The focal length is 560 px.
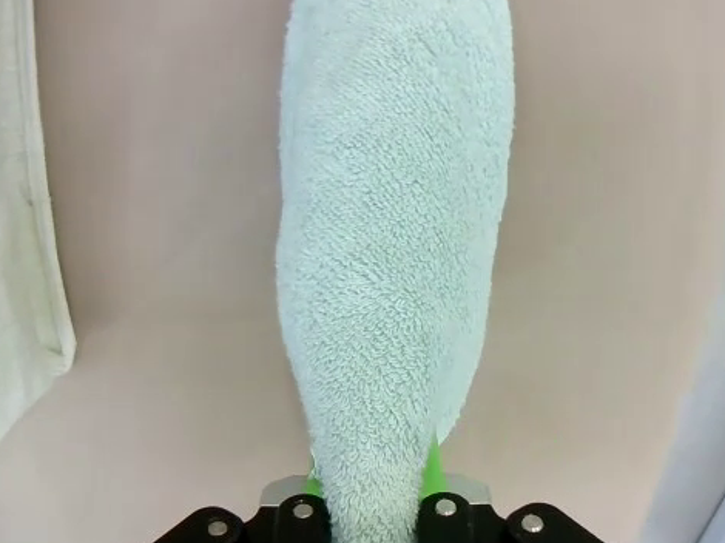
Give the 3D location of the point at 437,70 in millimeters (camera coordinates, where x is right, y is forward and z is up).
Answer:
(20, 146, 55)

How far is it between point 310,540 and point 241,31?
21.7 cm

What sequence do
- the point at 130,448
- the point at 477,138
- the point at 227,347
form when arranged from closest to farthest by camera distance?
the point at 477,138 < the point at 227,347 < the point at 130,448

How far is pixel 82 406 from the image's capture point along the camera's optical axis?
0.309 metres

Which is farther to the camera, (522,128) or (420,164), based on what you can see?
(522,128)

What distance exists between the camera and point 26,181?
23.6 centimetres

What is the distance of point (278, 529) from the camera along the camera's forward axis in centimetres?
9.7

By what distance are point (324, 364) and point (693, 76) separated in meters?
0.240

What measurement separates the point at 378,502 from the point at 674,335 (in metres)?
0.254

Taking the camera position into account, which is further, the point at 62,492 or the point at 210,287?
the point at 62,492

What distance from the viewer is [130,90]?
244mm

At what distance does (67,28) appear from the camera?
0.761 ft

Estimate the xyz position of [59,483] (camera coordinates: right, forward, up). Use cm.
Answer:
(-21.4, 33.3, -14.7)

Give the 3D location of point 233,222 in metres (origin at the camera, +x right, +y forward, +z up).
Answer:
(-0.063, 0.267, 0.024)

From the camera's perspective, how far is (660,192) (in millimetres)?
257

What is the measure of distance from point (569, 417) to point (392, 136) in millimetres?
234

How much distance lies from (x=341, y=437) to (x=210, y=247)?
182 millimetres

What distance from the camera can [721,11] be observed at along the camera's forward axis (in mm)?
222

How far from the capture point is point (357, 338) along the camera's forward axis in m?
0.120

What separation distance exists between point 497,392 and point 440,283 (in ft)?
0.622

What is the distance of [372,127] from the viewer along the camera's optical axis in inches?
5.44

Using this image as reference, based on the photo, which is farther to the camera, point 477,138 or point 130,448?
point 130,448

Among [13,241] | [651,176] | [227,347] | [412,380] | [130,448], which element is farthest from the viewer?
[130,448]
